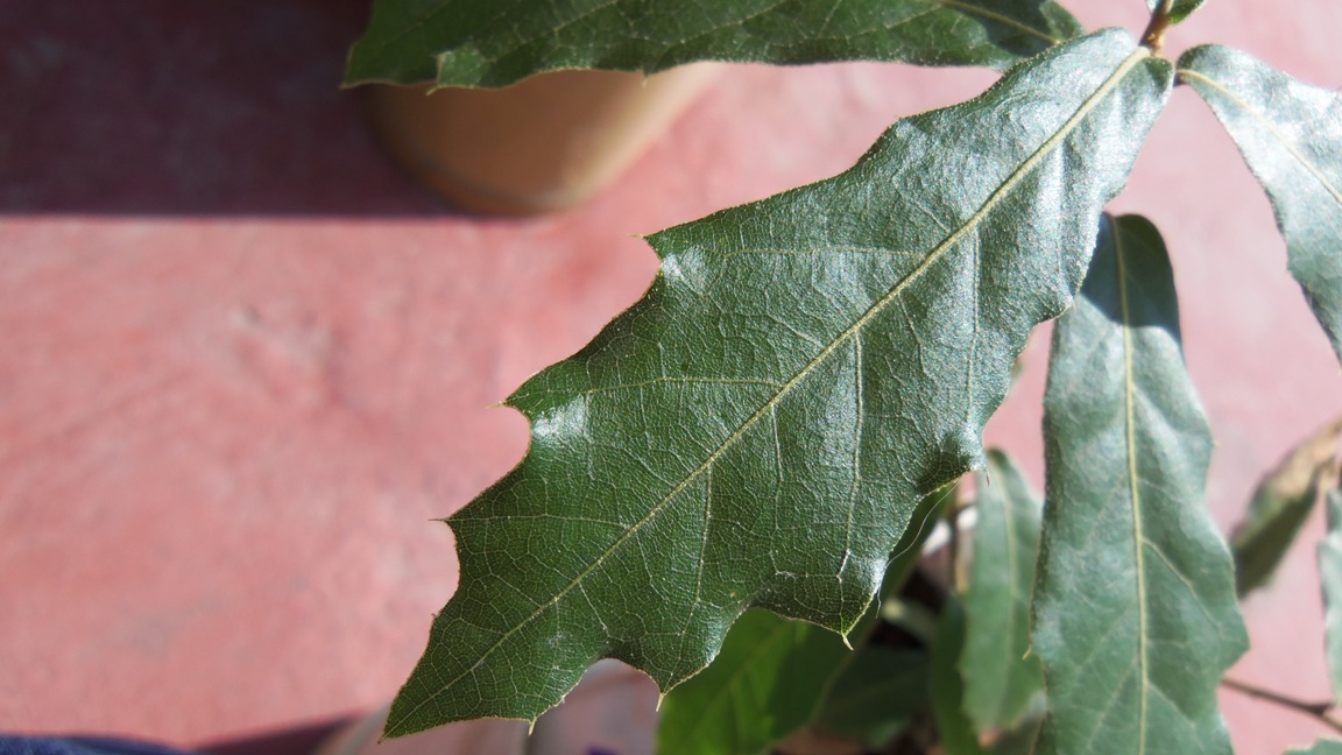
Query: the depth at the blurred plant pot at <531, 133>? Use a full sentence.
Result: The distance from the camera to the blurred plant pot at <531, 133> is 26.8 in.
